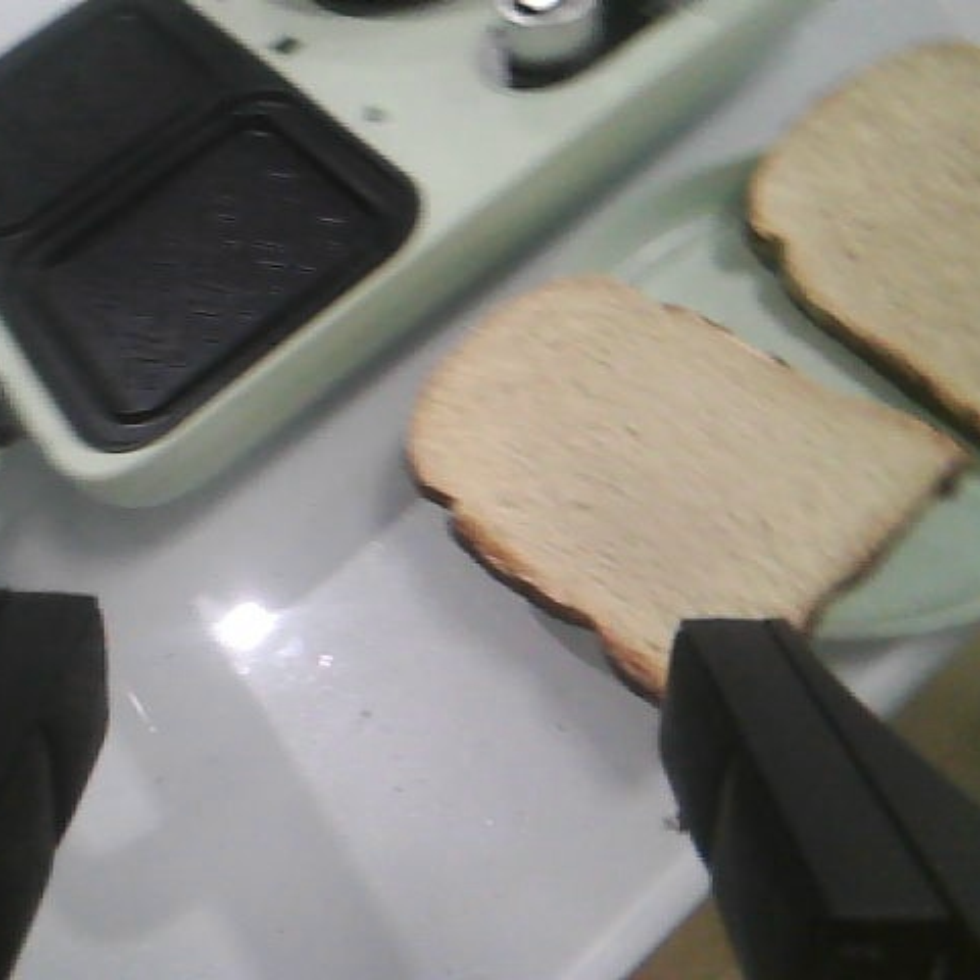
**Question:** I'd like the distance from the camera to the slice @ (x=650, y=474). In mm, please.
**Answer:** Approximately 291 mm.

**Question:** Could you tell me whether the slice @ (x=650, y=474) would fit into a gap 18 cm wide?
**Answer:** yes

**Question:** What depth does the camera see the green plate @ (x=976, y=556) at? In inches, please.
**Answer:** Looks like 10.9 in.

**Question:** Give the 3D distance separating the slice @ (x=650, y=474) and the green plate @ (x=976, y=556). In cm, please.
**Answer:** That's roughly 9.0 cm.

